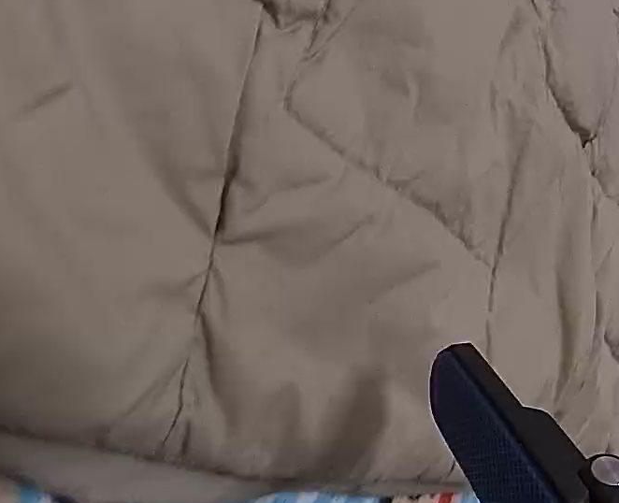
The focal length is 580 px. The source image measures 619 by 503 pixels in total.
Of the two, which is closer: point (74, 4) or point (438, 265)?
point (74, 4)

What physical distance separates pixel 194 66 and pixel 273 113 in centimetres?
2.0

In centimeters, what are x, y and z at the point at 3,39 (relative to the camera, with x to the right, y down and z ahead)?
(-4.7, -3.3, 7.6)

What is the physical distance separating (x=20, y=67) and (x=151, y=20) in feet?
0.085

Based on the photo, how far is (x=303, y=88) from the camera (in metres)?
0.117

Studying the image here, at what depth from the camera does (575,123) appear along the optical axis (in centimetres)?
21.4

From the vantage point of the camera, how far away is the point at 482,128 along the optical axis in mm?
161

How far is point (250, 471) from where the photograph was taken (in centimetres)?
11.5

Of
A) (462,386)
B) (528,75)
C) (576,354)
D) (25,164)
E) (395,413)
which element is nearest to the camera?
(25,164)

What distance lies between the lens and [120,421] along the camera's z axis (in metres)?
0.092

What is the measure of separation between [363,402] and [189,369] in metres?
0.047

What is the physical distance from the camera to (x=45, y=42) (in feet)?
0.264

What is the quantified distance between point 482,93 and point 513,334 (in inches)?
3.02

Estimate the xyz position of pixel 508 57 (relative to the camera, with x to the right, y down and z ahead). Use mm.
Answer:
(66, -60, 172)

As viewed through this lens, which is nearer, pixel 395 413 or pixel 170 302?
pixel 170 302

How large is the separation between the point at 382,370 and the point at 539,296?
0.289 feet

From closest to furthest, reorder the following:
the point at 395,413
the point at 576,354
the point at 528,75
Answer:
the point at 395,413 → the point at 528,75 → the point at 576,354

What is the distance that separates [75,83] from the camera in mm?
85

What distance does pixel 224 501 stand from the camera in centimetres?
12.0

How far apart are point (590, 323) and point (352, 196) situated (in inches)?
6.24

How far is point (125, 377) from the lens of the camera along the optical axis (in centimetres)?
9.2

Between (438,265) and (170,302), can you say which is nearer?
(170,302)

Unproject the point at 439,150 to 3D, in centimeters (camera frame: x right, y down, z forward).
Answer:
(3.5, -2.5, 14.6)
